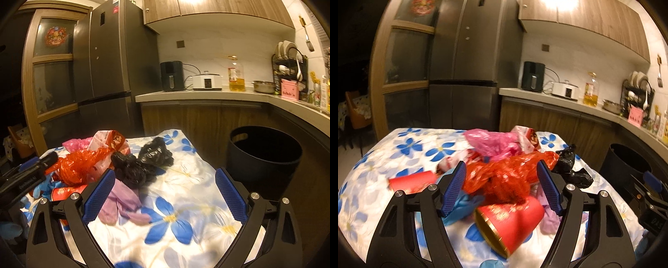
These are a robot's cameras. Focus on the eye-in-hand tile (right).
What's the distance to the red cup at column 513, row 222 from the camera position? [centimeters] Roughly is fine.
12cm
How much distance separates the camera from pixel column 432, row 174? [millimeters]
173mm
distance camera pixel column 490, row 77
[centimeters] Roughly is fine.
79cm
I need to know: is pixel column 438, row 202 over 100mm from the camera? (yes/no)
No
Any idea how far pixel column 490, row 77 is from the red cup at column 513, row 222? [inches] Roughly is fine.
33in
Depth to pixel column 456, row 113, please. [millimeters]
987mm
